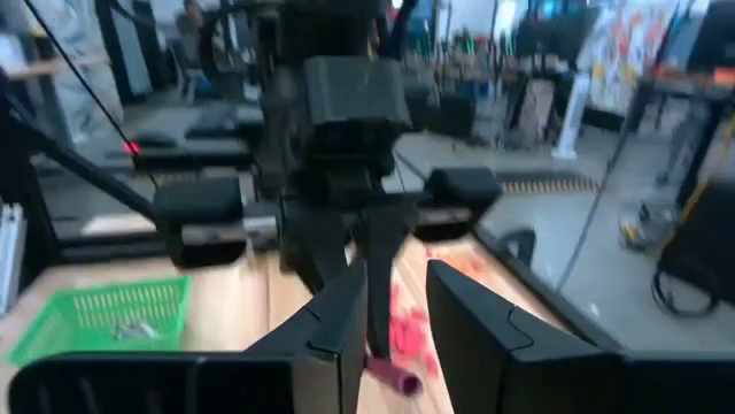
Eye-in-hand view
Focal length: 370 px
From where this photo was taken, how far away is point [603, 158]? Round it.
approx. 430 centimetres

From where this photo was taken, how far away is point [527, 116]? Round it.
approx. 446 centimetres

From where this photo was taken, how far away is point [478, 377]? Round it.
approx. 7 centimetres

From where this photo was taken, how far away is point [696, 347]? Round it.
approx. 163 centimetres

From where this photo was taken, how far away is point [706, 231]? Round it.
approx. 189 centimetres

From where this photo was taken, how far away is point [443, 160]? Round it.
approx. 393 centimetres

